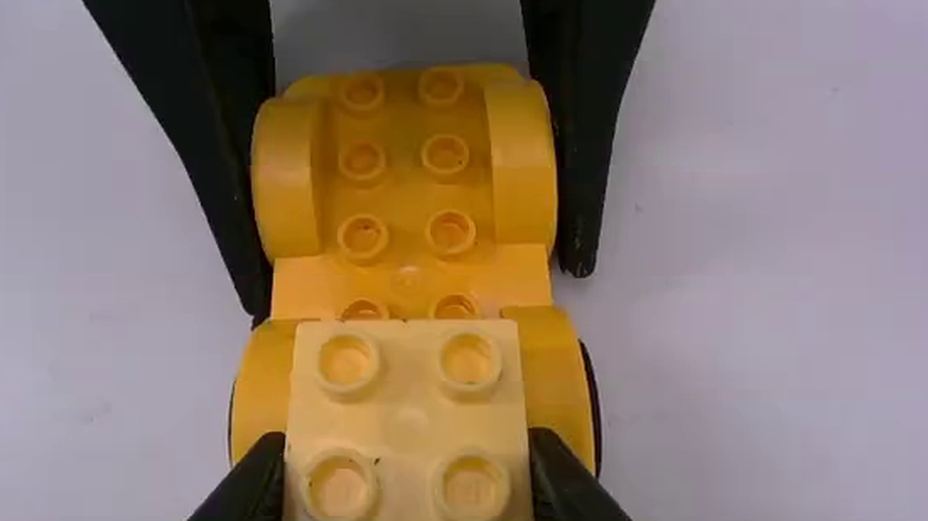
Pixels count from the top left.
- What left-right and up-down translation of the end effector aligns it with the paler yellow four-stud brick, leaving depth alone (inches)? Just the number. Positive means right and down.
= -0.1, -0.3
